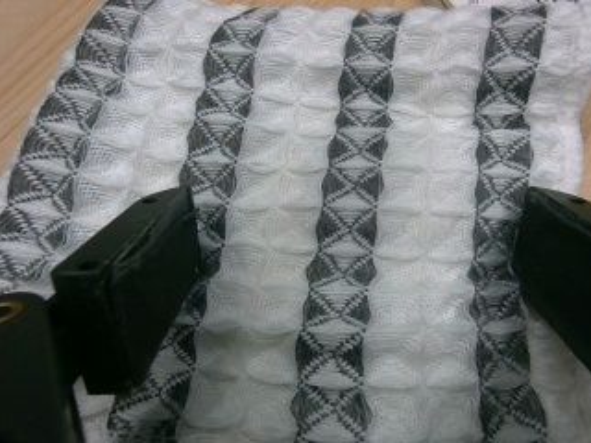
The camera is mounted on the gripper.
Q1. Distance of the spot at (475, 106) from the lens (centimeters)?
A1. Its depth is about 10.1 centimeters.

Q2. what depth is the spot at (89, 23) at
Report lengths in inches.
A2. 4.7 inches from the camera.

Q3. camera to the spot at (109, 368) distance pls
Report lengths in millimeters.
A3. The depth is 65 millimeters.

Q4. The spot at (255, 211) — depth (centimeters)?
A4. Roughly 9.8 centimeters from the viewpoint.

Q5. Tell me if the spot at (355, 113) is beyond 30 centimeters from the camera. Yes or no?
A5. no

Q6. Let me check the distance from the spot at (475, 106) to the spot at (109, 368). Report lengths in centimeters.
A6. Looks like 9.9 centimeters.

